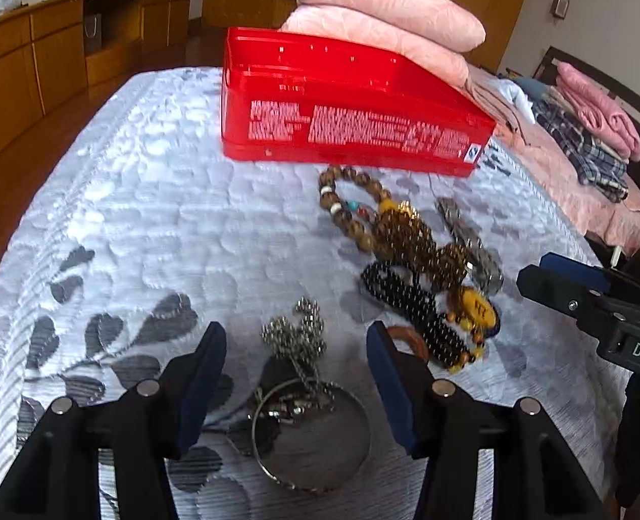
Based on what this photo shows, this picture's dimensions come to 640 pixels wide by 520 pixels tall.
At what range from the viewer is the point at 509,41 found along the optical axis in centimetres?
232.1

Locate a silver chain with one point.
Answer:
[295, 331]

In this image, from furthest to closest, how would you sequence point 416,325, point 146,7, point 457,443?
point 146,7 > point 416,325 > point 457,443

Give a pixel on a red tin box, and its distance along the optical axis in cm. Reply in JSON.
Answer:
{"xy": [346, 119], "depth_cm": 20.6}

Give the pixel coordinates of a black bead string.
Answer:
(411, 305)

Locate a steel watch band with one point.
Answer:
(472,240)

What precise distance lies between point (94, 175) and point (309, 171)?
6.32 inches

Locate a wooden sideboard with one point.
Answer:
(17, 58)

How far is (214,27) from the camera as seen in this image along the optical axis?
9.192ft

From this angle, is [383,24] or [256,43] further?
[383,24]

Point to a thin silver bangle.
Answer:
(315,432)

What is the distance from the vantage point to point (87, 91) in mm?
1168

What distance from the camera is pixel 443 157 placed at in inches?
10.08

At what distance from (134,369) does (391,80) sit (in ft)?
1.513

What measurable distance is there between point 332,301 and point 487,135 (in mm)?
223

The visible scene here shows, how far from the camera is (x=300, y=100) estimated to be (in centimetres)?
18.7

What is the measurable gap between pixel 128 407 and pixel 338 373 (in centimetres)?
9.1

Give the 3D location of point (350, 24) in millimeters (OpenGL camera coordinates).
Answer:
(108, 710, -742)

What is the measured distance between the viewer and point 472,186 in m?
0.278

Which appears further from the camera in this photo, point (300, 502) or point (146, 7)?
point (146, 7)

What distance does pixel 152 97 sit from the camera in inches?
10.39

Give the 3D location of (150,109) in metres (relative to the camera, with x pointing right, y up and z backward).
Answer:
(-0.163, 0.148, -0.245)

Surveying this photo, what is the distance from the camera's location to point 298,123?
20.1 centimetres
